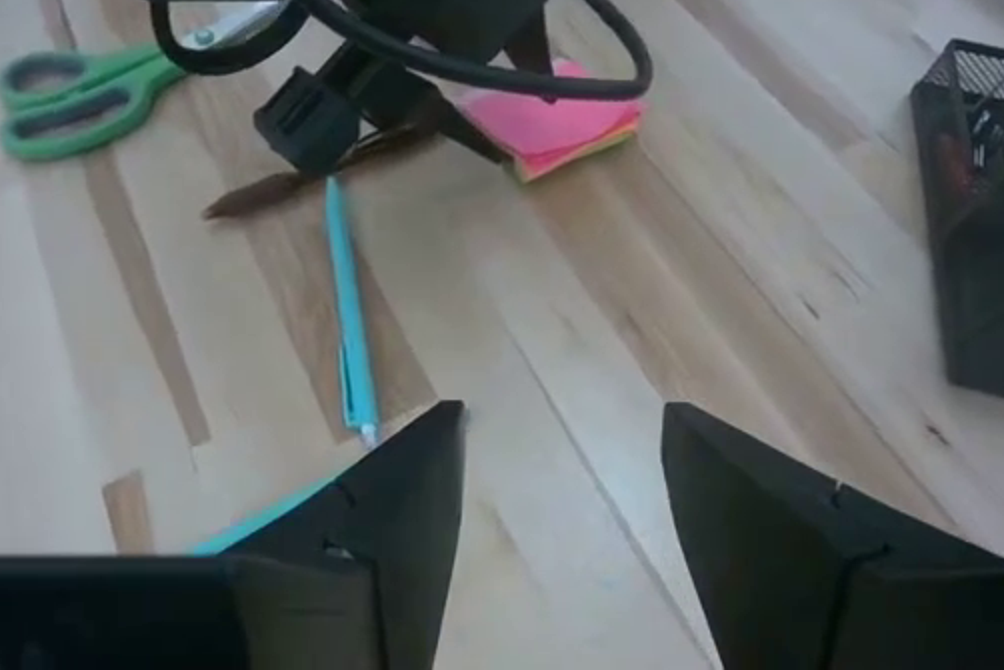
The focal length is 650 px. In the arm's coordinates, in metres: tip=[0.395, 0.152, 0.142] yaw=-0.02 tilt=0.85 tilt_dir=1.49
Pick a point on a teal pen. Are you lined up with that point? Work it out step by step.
Teal pen: at (353, 349)
Spot straight below the gripper: (503, 559)
Gap right in the picture ≈ -0.067 m
Gap up in the picture ≈ 0.086 m
Picture right, in the arm's axes = (cos(yaw), sin(yaw)) = (cos(-0.02), sin(-0.02)) = (1.000, -0.020)
Picture up, in the arm's axes = (-sin(yaw), cos(yaw)) = (0.020, 1.000)
Move = gap right × picture right + gap up × picture up = -0.067 × (1.000, -0.020) + 0.086 × (0.020, 1.000) = (-0.065, 0.087) m
Target = tip + move = (0.395, 0.152) + (-0.065, 0.087) = (0.330, 0.239) m
Distance to move = √((-0.065)² + 0.087²) = 0.109 m
Lined up (within 0.02 m)? 0.109 ≥ 0.02, so no
